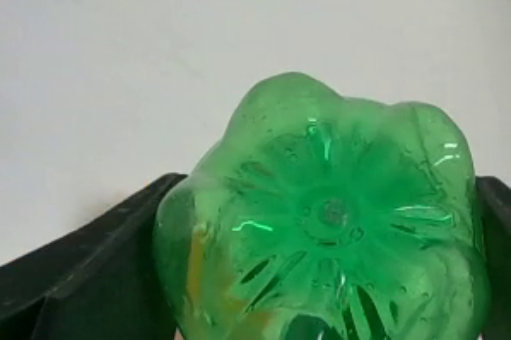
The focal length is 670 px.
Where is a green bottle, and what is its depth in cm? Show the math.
Pixel: (318, 245)
Edges: (160, 271), (480, 229)
Size in the image = sqrt((480 - 160)^2 + (271 - 229)^2) = 323 px
Actual size: about 5.9 cm
Depth = focal length * actual size / size in the image = 670 * 5.9 / 323 = 12.2 cm
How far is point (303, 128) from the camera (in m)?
0.125
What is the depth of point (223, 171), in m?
0.122
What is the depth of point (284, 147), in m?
0.122
